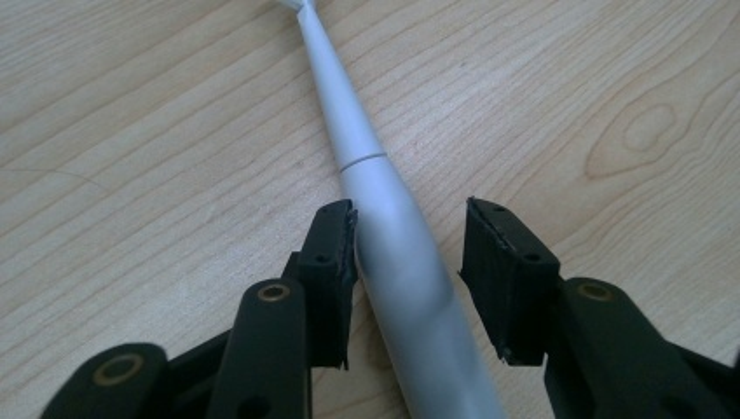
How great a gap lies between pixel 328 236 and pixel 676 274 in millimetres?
126

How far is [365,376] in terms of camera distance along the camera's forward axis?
120mm

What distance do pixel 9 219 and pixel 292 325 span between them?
4.80 inches

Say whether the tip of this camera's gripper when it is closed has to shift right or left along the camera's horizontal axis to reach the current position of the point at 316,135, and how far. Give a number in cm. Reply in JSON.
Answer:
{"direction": "left", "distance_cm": 2.9}

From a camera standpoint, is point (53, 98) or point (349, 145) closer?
point (349, 145)

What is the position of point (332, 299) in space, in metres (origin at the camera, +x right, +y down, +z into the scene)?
(-0.007, 0.017, 0.072)

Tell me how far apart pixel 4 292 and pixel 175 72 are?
89 millimetres

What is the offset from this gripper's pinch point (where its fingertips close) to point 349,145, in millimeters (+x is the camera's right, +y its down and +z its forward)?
(-15, -19, -11)

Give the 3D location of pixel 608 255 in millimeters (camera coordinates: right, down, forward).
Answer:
(82, 16, 130)

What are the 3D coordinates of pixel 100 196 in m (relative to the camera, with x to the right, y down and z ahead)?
(-0.090, -0.004, 0.125)

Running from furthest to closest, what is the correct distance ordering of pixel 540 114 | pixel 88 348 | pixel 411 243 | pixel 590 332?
pixel 540 114 → pixel 88 348 → pixel 411 243 → pixel 590 332

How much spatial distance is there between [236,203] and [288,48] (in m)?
0.060

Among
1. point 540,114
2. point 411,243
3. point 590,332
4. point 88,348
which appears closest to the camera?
point 590,332

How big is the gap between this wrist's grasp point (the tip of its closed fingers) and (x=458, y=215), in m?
0.027

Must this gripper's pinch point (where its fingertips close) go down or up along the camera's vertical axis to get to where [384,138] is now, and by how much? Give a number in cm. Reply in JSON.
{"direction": "up", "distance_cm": 2.7}

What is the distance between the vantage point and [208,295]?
0.398 ft

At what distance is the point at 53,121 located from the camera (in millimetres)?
128

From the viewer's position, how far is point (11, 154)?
126mm

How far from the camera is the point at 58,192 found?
12.4 cm

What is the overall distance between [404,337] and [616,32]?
144 millimetres

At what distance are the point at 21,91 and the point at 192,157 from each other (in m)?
0.064

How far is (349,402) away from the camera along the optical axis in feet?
0.387

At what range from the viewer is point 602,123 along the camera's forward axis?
0.455 ft

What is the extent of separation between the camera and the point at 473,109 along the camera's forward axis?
0.137 meters

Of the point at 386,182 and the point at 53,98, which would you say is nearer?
the point at 386,182

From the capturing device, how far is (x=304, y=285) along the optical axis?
0.237 ft
